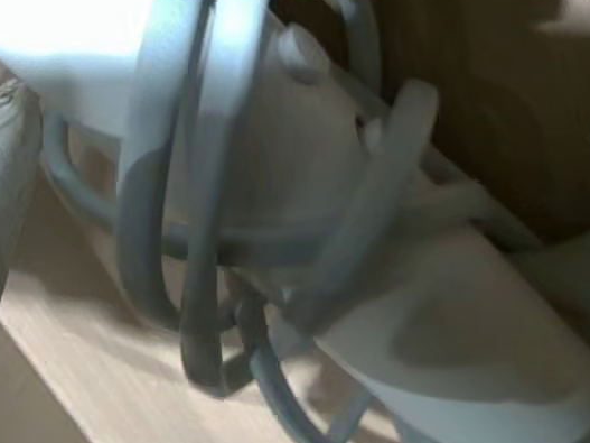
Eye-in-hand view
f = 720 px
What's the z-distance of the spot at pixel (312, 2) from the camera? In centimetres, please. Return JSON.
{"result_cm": 12.4}
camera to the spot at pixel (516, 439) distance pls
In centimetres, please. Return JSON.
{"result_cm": 12.0}
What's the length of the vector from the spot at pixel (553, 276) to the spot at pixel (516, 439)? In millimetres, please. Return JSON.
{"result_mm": 28}
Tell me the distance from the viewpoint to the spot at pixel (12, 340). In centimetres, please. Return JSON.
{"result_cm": 19.3}
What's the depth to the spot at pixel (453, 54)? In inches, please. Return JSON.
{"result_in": 5.0}
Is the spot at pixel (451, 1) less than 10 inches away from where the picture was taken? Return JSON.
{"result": true}
